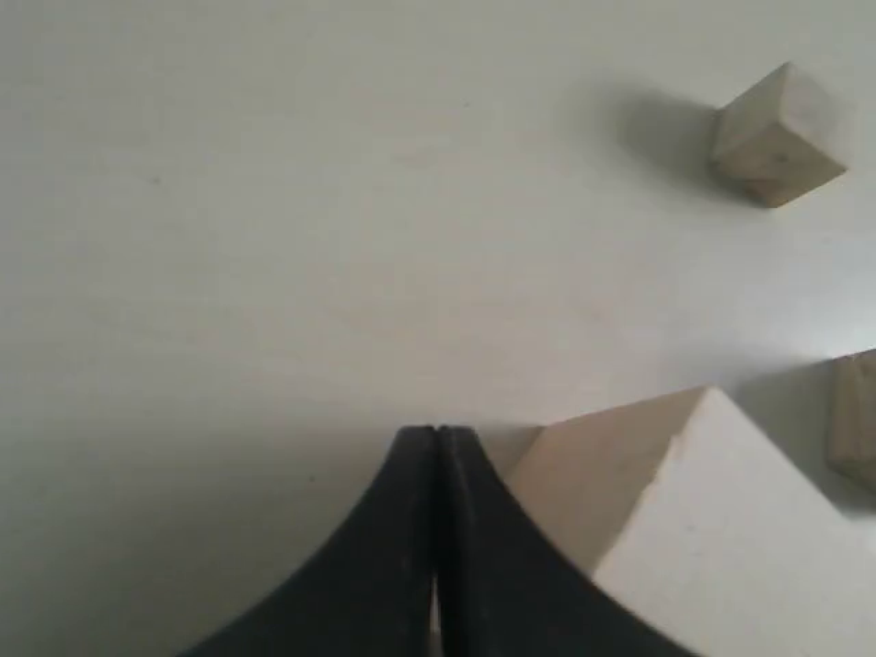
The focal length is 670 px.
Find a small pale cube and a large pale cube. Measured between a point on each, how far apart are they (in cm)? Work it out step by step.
Small pale cube: pixel (776, 136), depth ≈ 27.6 cm
Large pale cube: pixel (712, 534), depth ≈ 14.4 cm
Offset in the image plane ≈ 14.1 cm
Depth offset = 27.6 - 14.4 = 13.2 cm
Straight-line distance = sqrt(offset in the image plane^2 + depth offset^2) = sqrt(14.1^2 + 13.2^2) = 19.3 cm
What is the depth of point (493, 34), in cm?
28.6
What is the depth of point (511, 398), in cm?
23.0
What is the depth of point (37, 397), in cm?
18.2
